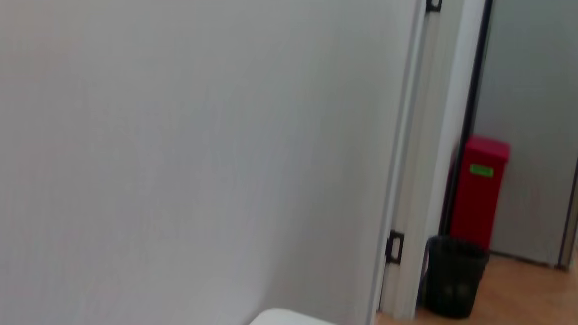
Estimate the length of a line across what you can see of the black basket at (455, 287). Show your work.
Actual size ~ 17.1 cm
Edge pixels: (427, 270), (477, 286)
Size in pixels = sqrt((477 - 427)**2 + (286 - 270)**2) = 52 px
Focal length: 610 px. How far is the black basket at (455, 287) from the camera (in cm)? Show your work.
Depth = focal length * actual size / size in pixels = 610 * 17.1 / 52 = 200.6 cm
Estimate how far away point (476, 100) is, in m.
2.667
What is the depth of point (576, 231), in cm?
262.2
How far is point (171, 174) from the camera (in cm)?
47.2
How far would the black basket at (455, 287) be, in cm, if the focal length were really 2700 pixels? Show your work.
Depth = focal length * actual size / size in pixels = 2700 * 17.1 / 52 = 887.9 cm
